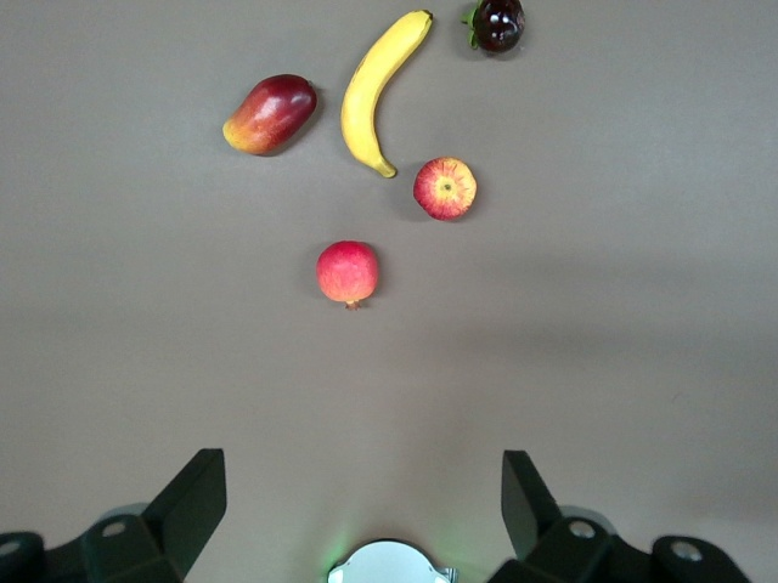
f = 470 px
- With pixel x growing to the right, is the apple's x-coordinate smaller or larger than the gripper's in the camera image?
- Larger.
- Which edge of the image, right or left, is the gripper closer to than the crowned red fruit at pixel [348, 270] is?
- Right.
